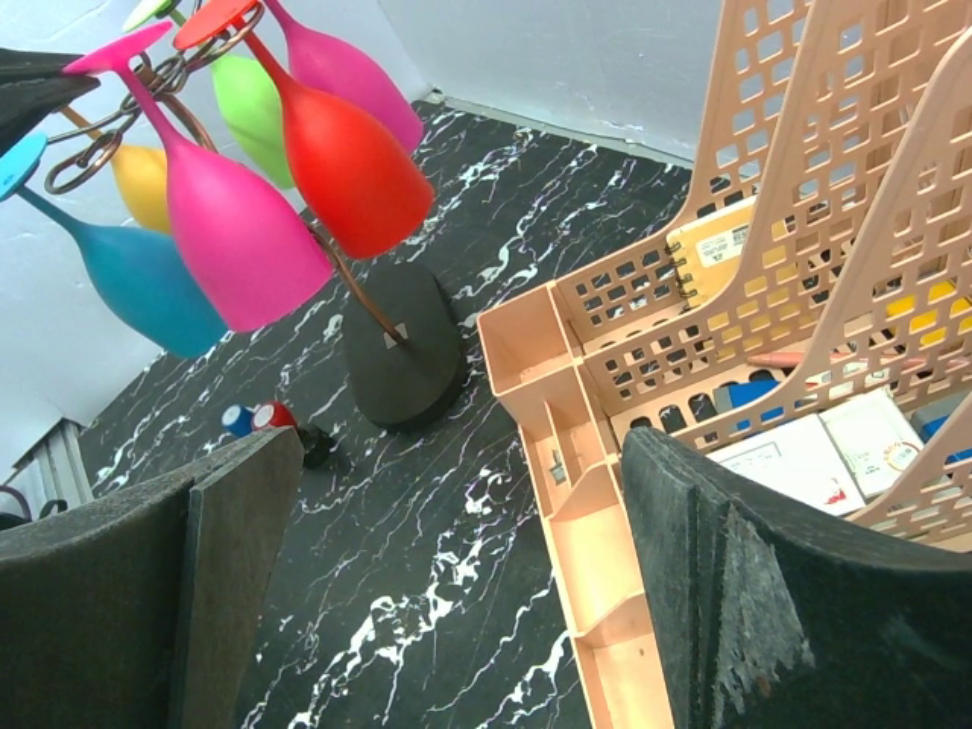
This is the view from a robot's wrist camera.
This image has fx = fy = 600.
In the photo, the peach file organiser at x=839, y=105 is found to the right of the gripper.
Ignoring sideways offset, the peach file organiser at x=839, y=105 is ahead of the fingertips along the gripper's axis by 207 mm.
